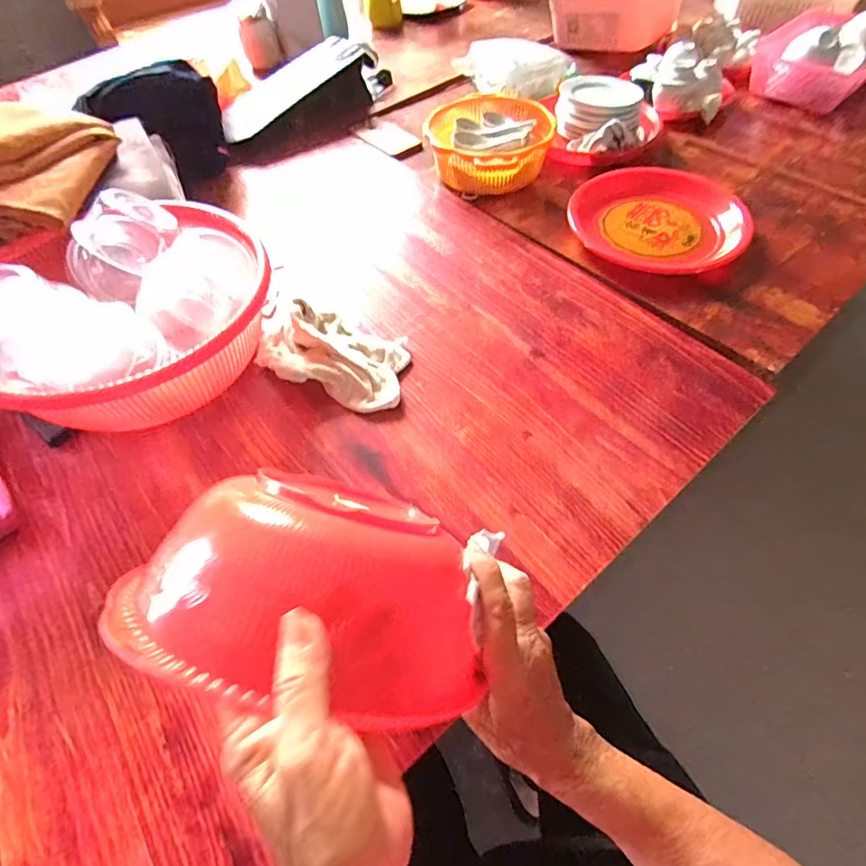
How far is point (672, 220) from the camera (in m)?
0.719
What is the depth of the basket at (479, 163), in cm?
84.0
